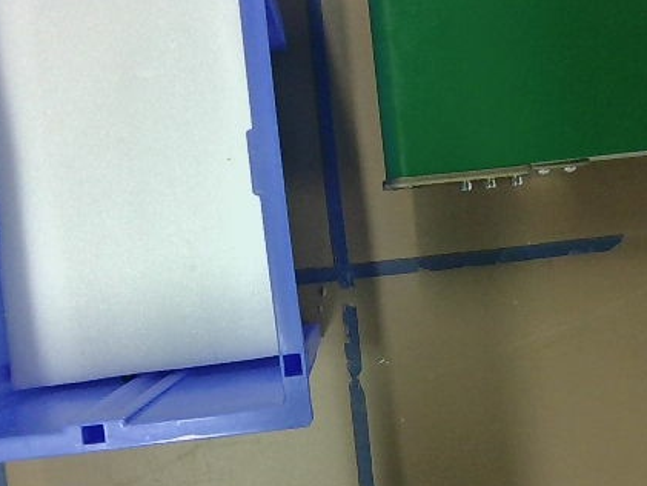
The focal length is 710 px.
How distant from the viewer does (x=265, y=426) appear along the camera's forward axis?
336 millimetres

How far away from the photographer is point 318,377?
0.463 metres

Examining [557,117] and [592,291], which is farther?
[592,291]

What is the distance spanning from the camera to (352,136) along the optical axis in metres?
0.460

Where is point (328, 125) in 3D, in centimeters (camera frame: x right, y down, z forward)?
(0.3, -7.5, 46.1)

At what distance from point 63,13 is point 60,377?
0.219 metres

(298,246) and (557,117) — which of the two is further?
(298,246)

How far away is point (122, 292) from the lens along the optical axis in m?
0.437

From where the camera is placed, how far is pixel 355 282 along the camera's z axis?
0.461m

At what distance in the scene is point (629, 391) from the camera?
0.451 metres

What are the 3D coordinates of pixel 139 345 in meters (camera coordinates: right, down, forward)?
(-0.112, 0.062, 0.437)

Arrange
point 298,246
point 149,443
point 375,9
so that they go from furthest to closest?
point 298,246 → point 375,9 → point 149,443

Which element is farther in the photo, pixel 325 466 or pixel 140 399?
pixel 325 466

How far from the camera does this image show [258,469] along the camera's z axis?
18.32 inches

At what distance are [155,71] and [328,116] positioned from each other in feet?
0.353

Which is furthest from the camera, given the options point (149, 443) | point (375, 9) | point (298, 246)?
point (298, 246)

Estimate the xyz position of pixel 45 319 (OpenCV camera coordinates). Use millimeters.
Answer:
(-169, 47, 442)

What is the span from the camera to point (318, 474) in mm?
463

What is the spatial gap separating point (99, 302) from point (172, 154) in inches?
3.94

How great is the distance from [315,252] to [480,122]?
0.137m

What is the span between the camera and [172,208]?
436 mm

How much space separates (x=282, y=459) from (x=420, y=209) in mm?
187

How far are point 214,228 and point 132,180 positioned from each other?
0.187 ft
